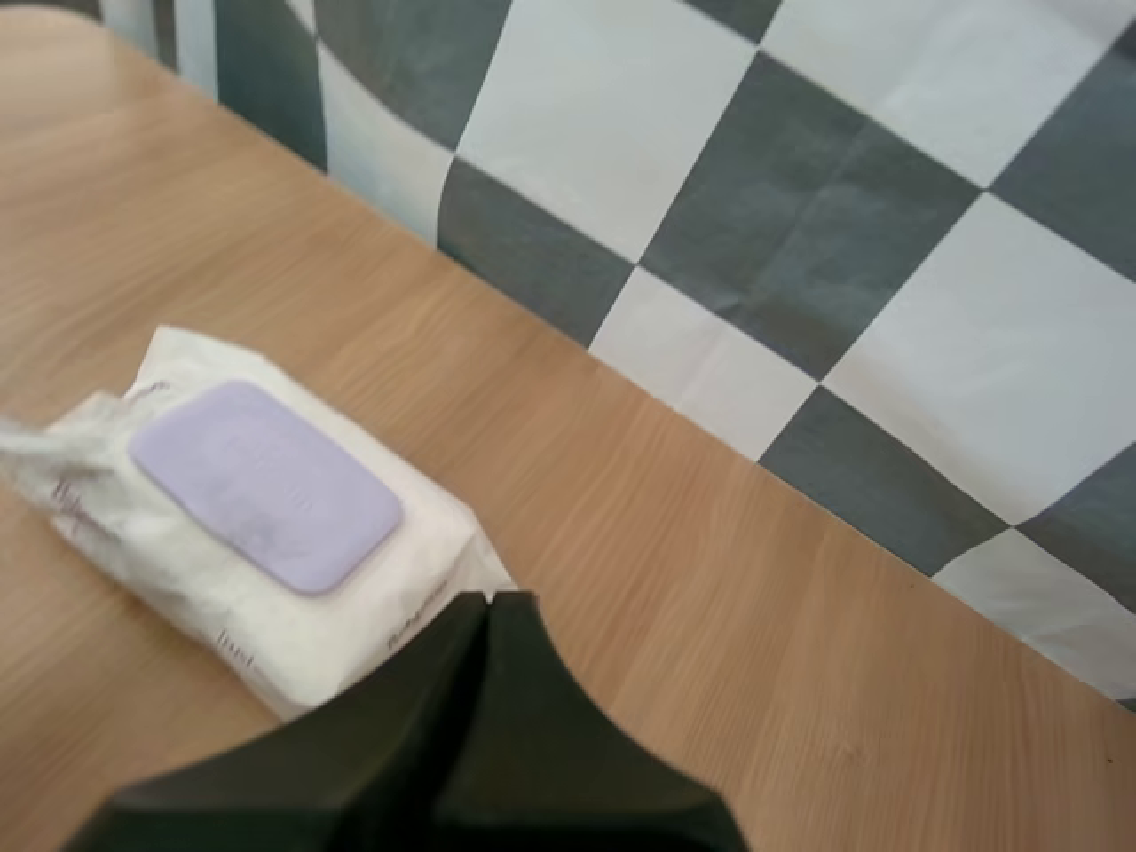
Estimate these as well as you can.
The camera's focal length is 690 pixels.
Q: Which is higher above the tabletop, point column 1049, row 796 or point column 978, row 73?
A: Point column 978, row 73
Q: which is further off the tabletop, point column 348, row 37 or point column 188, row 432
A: Point column 348, row 37
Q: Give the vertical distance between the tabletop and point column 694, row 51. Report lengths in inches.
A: 8.2 inches
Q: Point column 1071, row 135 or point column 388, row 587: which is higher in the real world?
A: Point column 1071, row 135
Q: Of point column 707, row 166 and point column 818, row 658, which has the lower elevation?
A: Point column 818, row 658
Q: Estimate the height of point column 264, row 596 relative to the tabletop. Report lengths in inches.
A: 2.7 inches
